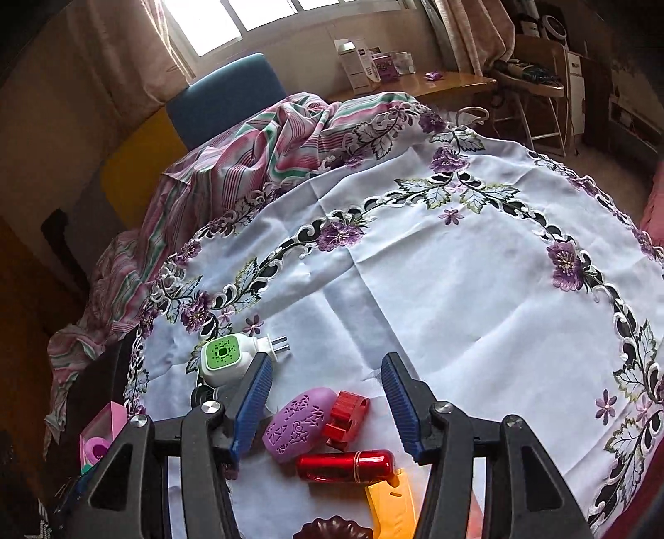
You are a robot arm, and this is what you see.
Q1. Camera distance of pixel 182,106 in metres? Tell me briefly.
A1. It's 0.585 m away.

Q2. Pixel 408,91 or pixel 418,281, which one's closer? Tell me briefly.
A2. The closer one is pixel 418,281.

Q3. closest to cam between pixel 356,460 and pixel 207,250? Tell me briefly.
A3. Looks like pixel 356,460.

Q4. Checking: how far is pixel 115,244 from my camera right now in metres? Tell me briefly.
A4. It's roughly 0.641 m from the lens.

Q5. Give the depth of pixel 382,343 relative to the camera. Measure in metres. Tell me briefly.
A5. 0.216 m, roughly.

